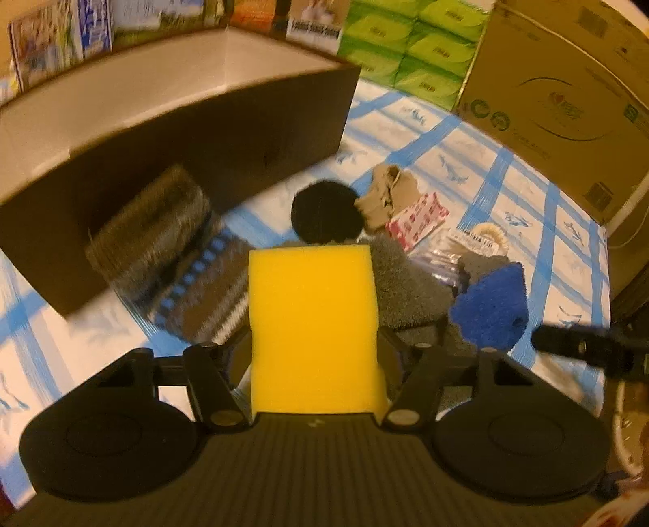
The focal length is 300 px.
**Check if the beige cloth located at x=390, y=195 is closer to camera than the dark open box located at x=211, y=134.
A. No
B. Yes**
A

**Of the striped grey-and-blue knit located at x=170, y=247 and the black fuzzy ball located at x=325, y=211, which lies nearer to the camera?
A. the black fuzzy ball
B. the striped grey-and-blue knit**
B

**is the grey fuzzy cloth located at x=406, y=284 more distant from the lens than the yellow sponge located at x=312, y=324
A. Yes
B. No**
A

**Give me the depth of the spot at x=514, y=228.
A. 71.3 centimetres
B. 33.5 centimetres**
B

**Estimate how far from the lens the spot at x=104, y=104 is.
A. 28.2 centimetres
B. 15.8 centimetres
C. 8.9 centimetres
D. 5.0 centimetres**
A

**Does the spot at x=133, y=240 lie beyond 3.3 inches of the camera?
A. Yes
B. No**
A

